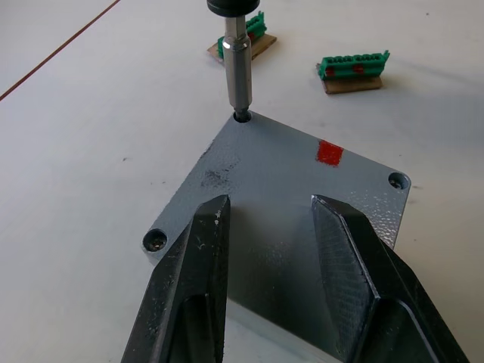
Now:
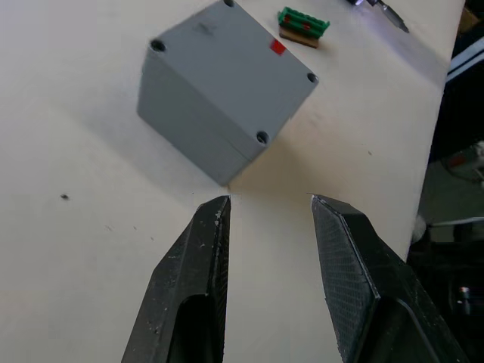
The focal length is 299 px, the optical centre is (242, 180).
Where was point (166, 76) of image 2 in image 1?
hidden
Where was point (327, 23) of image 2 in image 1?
[385, 54]
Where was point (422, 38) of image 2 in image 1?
out of view
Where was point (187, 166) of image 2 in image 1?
[251, 342]
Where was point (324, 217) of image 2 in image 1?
on the gripper
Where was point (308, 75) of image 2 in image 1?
[391, 177]
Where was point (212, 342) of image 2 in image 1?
on the gripper
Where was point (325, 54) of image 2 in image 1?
[394, 91]
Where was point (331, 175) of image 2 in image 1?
[467, 282]
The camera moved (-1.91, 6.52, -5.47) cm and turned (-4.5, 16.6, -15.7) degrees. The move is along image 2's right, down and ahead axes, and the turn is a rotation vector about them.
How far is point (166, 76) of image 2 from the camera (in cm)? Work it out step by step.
In image 1: hidden, so can't triangulate
Depth by eye ≈ 14.8 cm
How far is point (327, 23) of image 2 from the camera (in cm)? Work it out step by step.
In image 1: (385, 54)
Lens distortion: small
Corrected for the turn = (385, 54) rotated by (4.5, -16.6, 15.7) degrees = (321, 70)
Parallax in y = 70 - 23 = 47 px
Pixels from centre = 70 - 180 = -110 px
Depth = (focal length * move down - pixels from centre * move ahead) / parallax = (299 * 6.52 - (-110) * (-5.47)) / 47 = (1949.48 - 601.7) / 47 = 1347.78 / 47 = 28.7 cm
